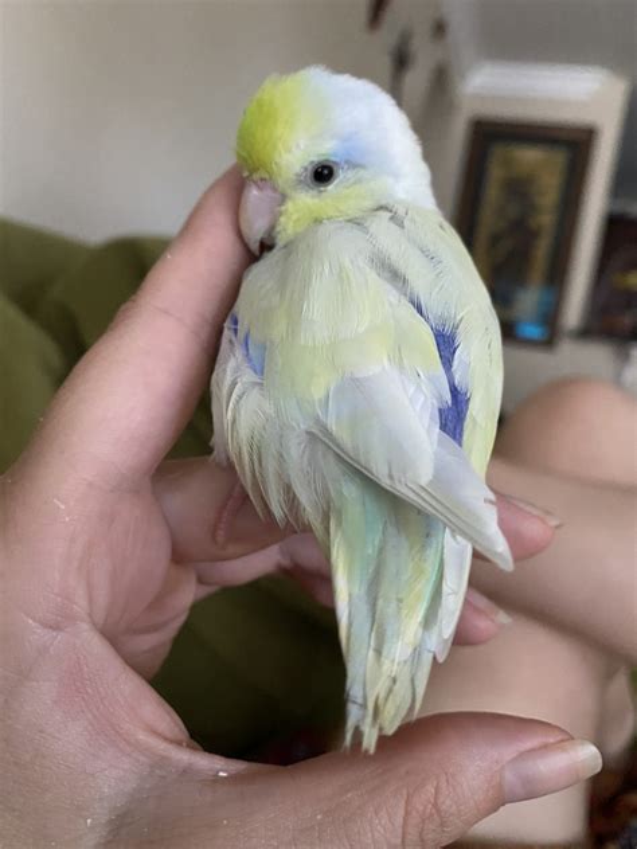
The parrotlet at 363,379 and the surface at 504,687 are 11.2 cm apart.
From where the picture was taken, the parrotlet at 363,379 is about 19.9 cm away.
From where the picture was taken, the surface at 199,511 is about 26.1 cm away.
